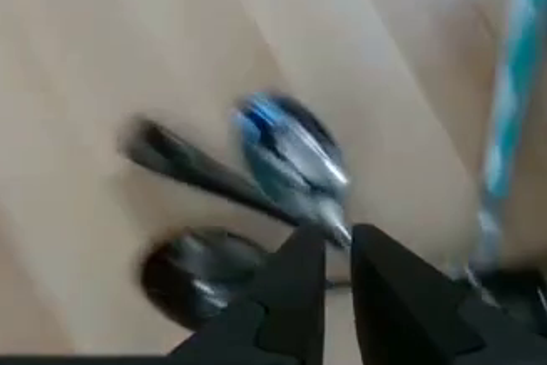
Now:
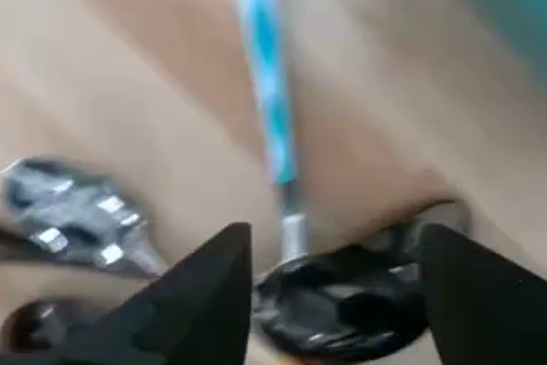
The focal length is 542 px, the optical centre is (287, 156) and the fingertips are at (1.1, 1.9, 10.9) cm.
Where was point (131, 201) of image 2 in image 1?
[343, 167]
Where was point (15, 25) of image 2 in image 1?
out of view
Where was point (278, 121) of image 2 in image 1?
[508, 138]
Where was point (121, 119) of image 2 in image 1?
[348, 92]
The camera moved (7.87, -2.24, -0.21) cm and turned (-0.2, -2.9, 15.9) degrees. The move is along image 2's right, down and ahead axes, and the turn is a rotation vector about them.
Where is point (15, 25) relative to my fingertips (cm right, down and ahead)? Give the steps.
In image 1: out of view, so can't triangulate
Depth ≈ 20.8 cm
Right of the camera = (x − centre x) × depth / focal length = (15 − 287) × 20.8 / 542 = -10.4 cm
Down from the camera = (y − centre y) × depth / focal length = (25 − 156) × 20.8 / 542 = -5.0 cm
Offset = (right, down, depth) − fingertips = (-10.4, -5.0, 20.8) − (1.1, 1.9, 10.9) = (-11.5, -6.9, 9.9) cm
Between the fingers? no
